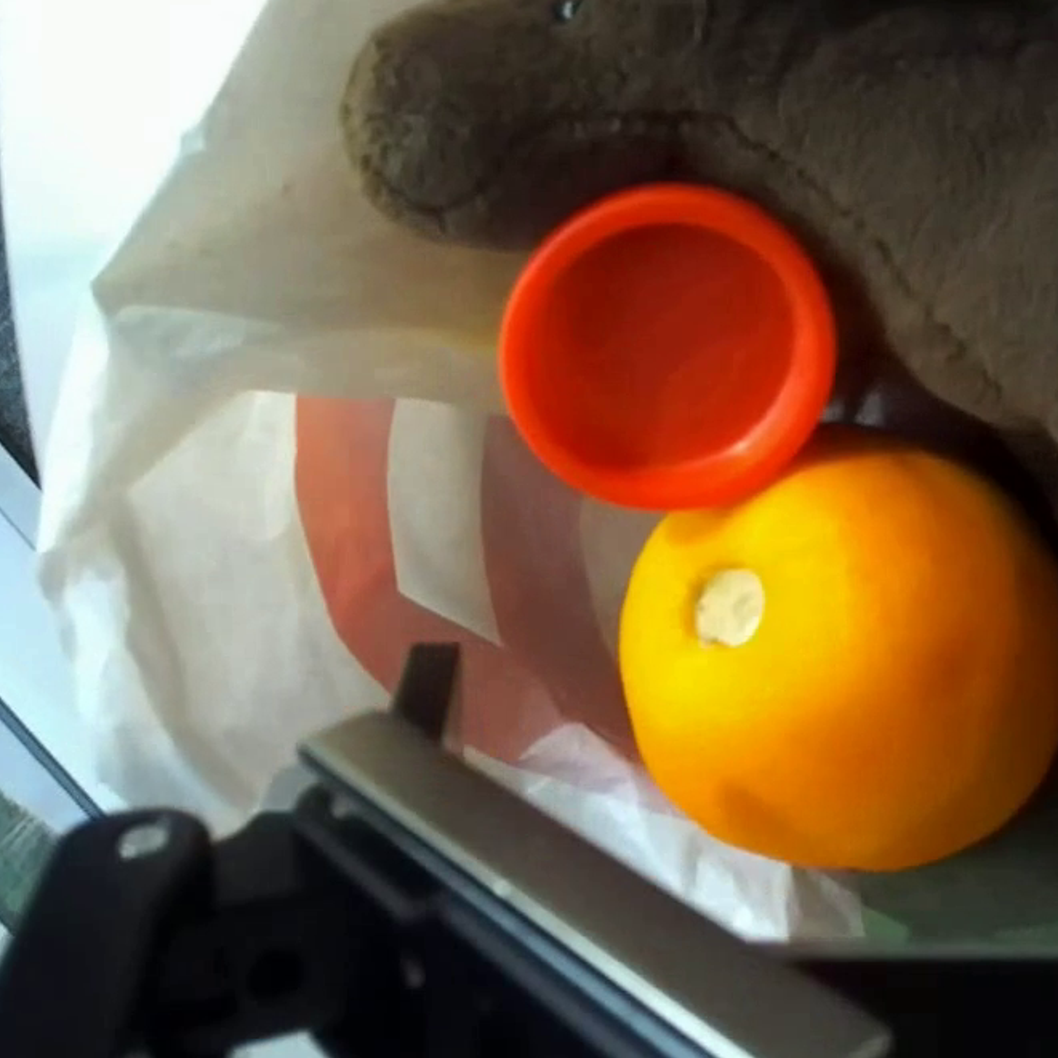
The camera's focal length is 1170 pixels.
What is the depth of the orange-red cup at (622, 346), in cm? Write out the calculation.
Physical span: about 4.9 cm
Edges: (500, 346), (834, 346)
Apparent span = 834 - 500 = 334 px
Depth = focal length * physical span / apparent span = 1170 * 4.9 / 334 = 17.2 cm
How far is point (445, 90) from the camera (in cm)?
16.0
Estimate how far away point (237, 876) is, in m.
0.107
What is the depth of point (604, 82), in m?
0.163
